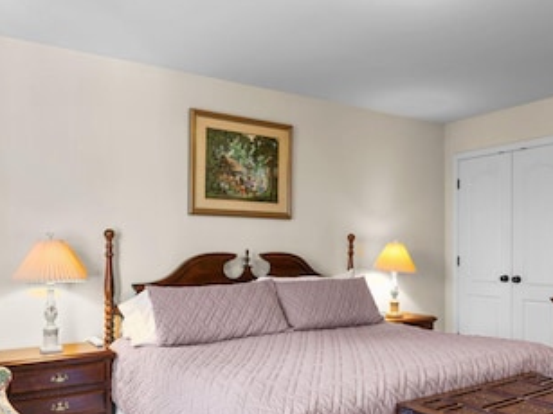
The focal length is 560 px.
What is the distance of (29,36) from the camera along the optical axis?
3565 mm

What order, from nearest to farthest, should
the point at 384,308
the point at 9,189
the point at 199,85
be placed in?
the point at 9,189, the point at 199,85, the point at 384,308

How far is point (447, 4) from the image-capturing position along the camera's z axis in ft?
9.51

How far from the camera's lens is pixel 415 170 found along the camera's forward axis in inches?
211

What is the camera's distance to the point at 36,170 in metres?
3.61

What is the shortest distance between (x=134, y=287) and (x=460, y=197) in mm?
3214

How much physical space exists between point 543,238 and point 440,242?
1078 mm

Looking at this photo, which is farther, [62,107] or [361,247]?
[361,247]

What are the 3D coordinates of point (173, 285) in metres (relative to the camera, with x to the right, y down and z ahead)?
(-0.70, 0.55, 3.94)

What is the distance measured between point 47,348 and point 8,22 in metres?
1.86

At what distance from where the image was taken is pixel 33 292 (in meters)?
3.56

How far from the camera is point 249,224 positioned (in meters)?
4.38

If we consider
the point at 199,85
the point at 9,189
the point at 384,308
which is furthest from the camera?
the point at 384,308

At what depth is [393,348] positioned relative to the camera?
2.87 m

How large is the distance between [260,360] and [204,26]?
6.30 feet

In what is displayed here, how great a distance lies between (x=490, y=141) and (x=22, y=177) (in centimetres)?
388

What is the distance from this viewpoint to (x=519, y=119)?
4.85 metres

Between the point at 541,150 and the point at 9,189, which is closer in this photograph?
the point at 9,189

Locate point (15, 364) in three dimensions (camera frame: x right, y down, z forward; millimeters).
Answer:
(-1370, 842, 3072)

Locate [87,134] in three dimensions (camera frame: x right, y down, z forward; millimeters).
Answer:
(-1211, -466, 3793)

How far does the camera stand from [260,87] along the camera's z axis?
4.47 m

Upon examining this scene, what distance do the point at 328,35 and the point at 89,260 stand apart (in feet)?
6.82
